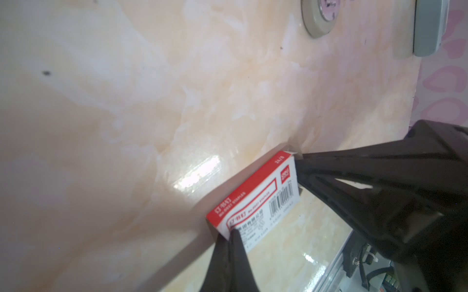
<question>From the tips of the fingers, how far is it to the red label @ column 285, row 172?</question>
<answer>Estimated at 5.5cm.</answer>
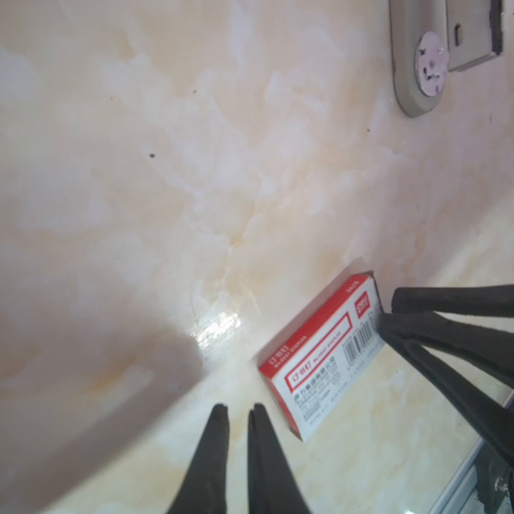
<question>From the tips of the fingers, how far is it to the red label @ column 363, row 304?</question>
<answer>Estimated at 8.1cm.</answer>
